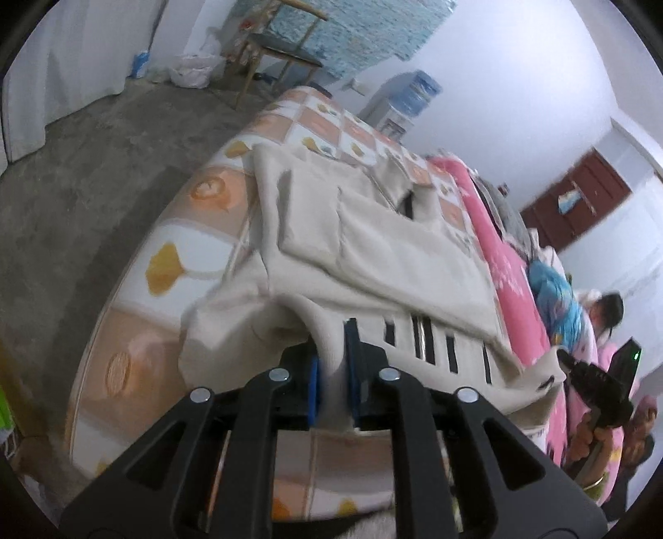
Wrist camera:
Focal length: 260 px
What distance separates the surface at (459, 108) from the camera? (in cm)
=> 170.9 centimeters
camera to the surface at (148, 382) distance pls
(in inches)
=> 5.1 inches
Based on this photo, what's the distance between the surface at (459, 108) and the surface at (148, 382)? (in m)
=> 2.455 meters
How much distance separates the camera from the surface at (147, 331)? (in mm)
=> 147 millimeters
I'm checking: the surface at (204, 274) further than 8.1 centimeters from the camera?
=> yes
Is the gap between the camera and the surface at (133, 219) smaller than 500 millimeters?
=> no
